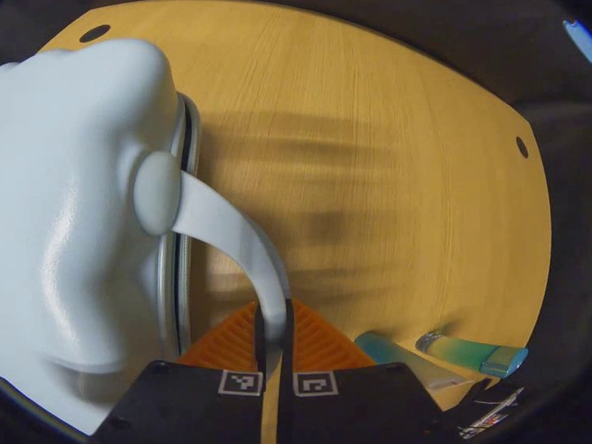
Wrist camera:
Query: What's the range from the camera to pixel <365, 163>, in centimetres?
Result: 26.0 cm.
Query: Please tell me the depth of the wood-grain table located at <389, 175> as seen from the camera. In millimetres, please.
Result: 268 mm.
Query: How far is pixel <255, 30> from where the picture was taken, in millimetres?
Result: 238 mm.
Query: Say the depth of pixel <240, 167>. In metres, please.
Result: 0.224 m.
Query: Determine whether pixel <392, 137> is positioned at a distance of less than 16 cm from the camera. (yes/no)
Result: No.
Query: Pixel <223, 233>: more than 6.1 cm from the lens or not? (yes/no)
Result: Yes.
